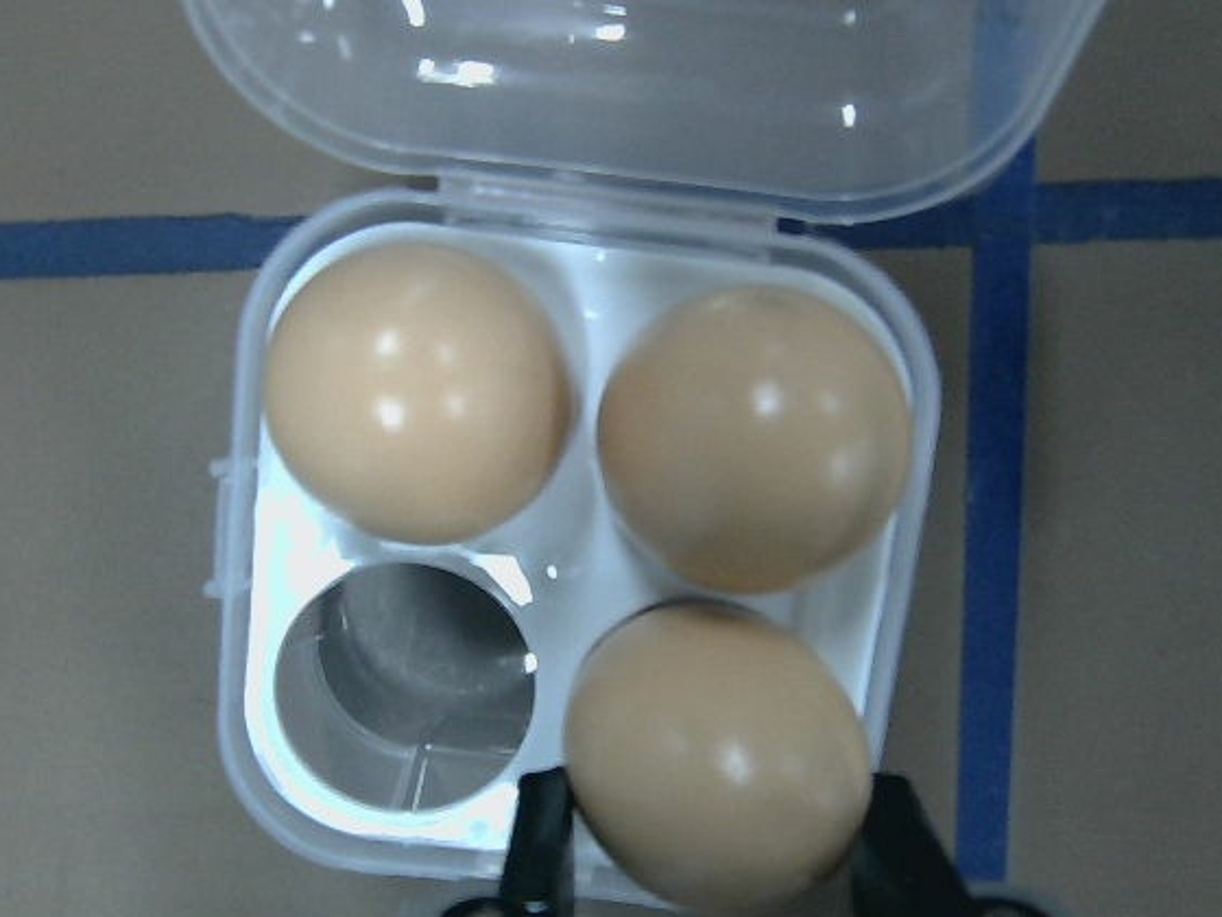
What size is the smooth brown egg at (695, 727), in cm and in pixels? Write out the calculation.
Physical size ≈ 4.5 cm
Endpoints: (627, 625), (805, 892)
Size in pixels = sqrt((805 - 627)^2 + (892 - 625)^2) = 321 px
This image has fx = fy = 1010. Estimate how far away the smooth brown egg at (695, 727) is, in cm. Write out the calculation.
Distance from the camera = focal length * physical size / size in pixels = 1010 * 4.5 / 321 = 14.2 cm
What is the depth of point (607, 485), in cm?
13.9
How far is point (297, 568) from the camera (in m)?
0.160
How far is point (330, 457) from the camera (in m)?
0.125
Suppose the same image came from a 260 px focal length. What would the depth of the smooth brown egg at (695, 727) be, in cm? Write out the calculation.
Distance from the camera = focal length * physical size / size in pixels = 260 * 4.5 / 321 = 3.6 cm
